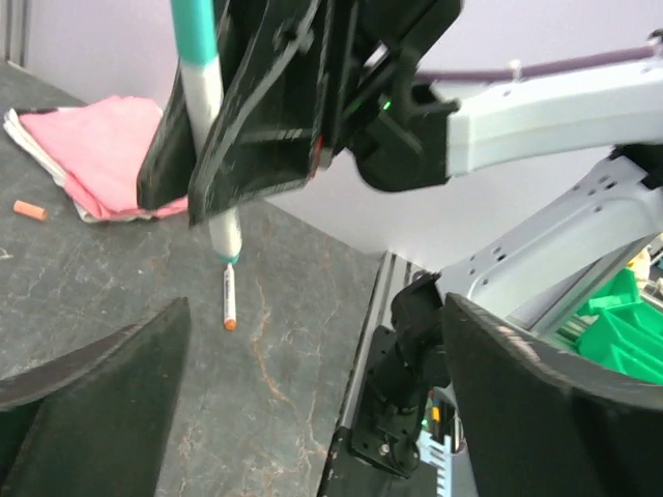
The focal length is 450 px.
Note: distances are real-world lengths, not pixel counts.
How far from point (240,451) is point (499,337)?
348 mm.
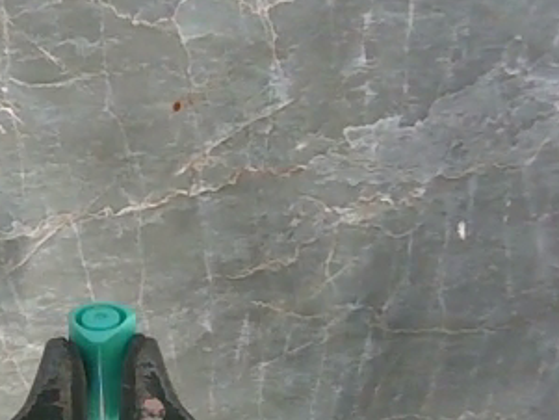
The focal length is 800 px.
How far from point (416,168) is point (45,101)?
115 mm.
